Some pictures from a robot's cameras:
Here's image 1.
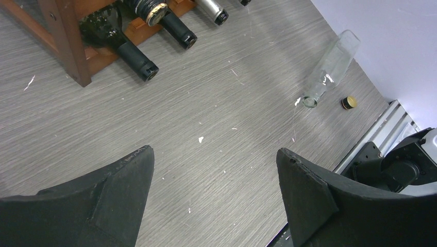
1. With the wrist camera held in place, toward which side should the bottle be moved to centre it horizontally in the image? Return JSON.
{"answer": "left"}
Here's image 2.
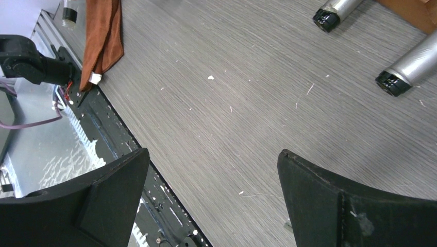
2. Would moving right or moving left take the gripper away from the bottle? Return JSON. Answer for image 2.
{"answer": "left"}
